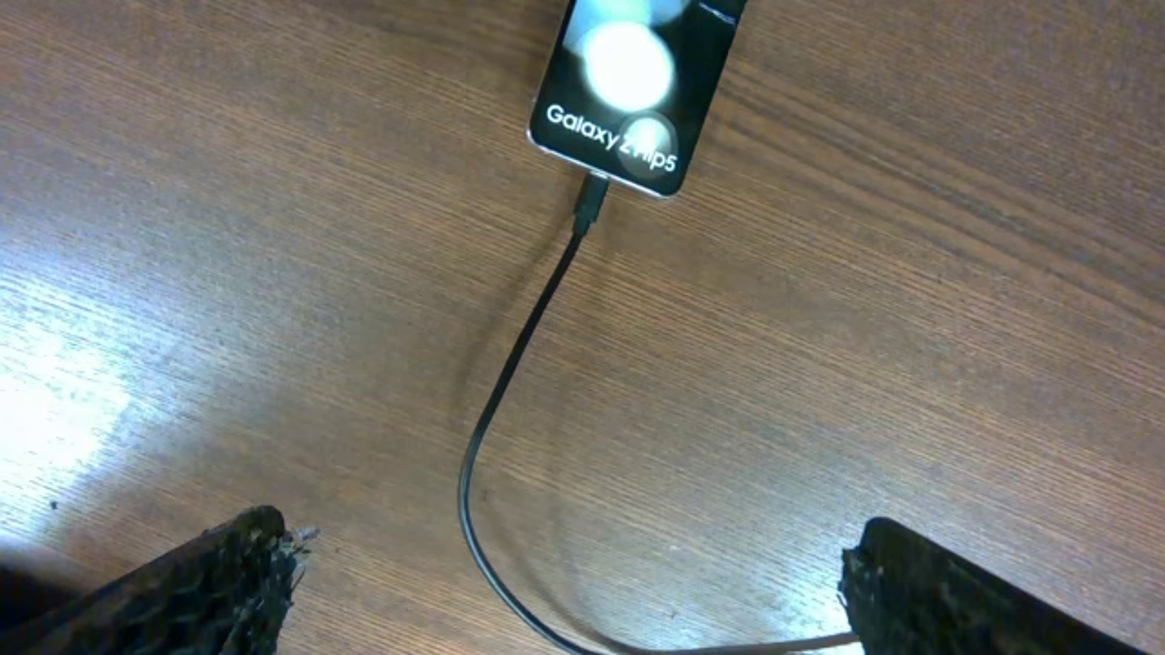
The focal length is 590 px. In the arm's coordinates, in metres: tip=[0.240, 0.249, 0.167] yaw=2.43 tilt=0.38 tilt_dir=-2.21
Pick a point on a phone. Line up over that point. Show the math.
Phone: pixel (641, 48)
Going straight down, the gripper lands at: (590, 380)
Offset right in the picture ≈ 0.021 m
Offset up in the picture ≈ 0.146 m
Picture right, in the arm's axes = (cos(yaw), sin(yaw)) = (cos(2.43), sin(2.43)) = (-0.757, 0.653)
Picture up, in the arm's axes = (-sin(yaw), cos(yaw)) = (-0.653, -0.757)
Move = offset right × picture right + offset up × picture up = 0.021 × (-0.757, 0.653) + 0.146 × (-0.653, -0.757) = (-0.111, -0.097) m
New position = tip + move = (0.240, 0.249) + (-0.111, -0.097) = (0.129, 0.152) m
Length of the move = √((-0.111)² + (-0.097)²) = 0.147 m
Already lined up (within 0.02 m)? 0.147 ≥ 0.02, so no
